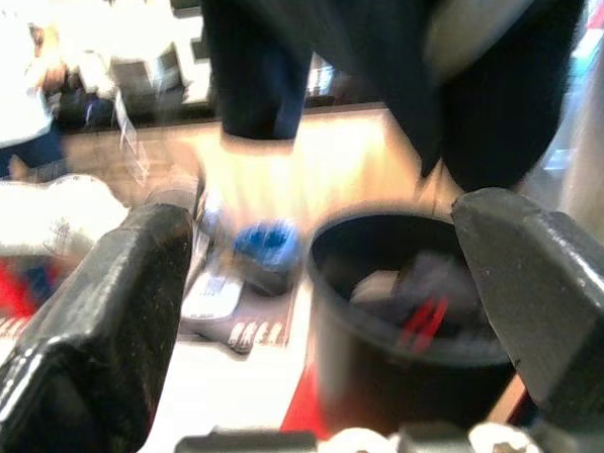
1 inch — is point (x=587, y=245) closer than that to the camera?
No
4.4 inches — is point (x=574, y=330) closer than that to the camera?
Yes
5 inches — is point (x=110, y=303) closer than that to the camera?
Yes
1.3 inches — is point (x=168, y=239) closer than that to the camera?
No
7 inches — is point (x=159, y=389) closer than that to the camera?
Yes
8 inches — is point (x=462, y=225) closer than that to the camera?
Yes
